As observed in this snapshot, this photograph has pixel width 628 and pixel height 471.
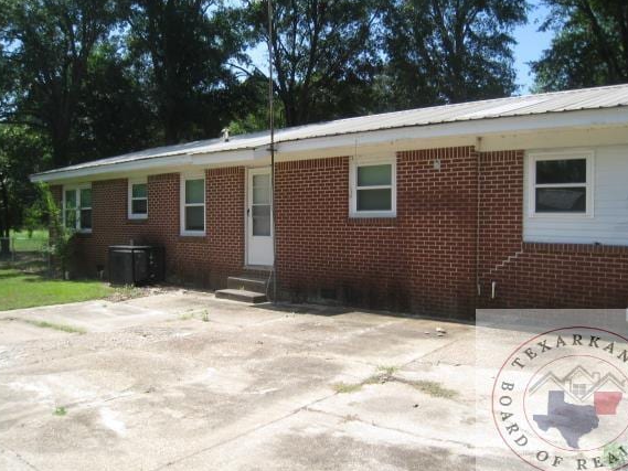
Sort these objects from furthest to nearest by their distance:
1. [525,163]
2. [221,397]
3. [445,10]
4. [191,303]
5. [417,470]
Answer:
[445,10] → [191,303] → [525,163] → [221,397] → [417,470]

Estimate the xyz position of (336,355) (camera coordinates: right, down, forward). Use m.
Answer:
(0.25, 1.38, 6.71)

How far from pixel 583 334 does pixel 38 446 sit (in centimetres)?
618

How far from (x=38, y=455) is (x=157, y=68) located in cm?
2674

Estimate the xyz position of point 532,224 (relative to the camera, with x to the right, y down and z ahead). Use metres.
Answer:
(3.14, -0.16, 8.31)

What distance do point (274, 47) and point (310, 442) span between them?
28.9 metres

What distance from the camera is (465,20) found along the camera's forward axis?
27496 mm

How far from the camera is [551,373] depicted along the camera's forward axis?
222 inches

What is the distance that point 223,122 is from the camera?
98.7 feet

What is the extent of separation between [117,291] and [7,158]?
24.5 meters

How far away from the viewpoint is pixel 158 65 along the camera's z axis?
93.6ft

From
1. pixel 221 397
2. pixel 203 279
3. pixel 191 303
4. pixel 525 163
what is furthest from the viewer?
pixel 203 279

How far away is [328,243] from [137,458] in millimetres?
6820

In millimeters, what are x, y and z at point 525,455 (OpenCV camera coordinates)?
(1444, 1496, 3973)

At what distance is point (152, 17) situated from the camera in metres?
27.8

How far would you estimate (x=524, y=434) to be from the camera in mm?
4326

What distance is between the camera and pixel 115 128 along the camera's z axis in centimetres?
2852

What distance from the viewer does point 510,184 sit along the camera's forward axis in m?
8.41

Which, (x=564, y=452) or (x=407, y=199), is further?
(x=407, y=199)

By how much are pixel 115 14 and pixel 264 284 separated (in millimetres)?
20626

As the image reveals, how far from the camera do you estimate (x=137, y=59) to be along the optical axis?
2911 cm

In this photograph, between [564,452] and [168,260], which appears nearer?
[564,452]

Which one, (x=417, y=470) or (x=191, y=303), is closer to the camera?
(x=417, y=470)
